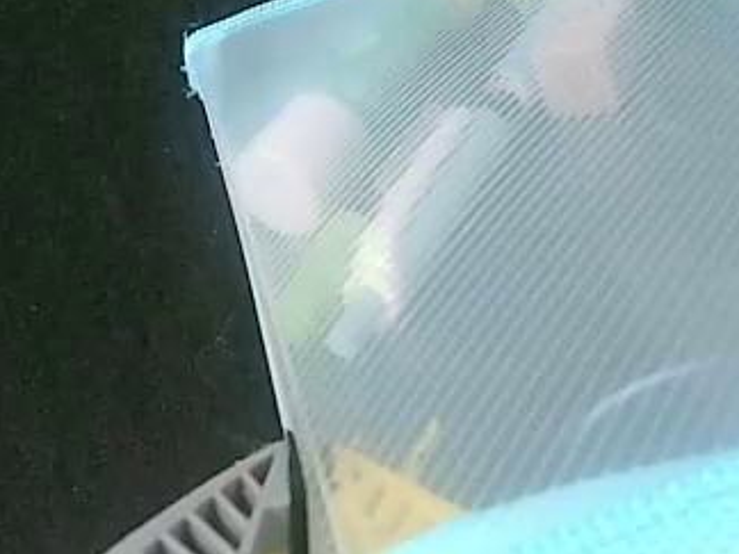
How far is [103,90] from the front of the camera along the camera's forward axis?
0.277 m

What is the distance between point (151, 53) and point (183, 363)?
82mm

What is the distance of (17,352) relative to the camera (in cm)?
27.2

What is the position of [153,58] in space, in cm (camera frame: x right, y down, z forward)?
(-5.6, -5.7, 27.7)

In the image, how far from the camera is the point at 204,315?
0.268 meters

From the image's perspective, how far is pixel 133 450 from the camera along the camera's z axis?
0.871ft

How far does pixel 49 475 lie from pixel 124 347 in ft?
0.124

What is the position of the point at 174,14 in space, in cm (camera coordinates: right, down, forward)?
(-5.1, -6.8, 27.7)

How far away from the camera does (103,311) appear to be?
0.271m

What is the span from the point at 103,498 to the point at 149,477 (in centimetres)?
1.3

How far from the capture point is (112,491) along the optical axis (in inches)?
10.42

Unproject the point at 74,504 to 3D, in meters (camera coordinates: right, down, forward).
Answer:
(-0.075, 0.058, 0.265)

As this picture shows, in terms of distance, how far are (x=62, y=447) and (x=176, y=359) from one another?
37 millimetres

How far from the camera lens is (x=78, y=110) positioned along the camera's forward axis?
278 millimetres

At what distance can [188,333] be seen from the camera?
0.879 feet

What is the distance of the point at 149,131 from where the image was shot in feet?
0.902
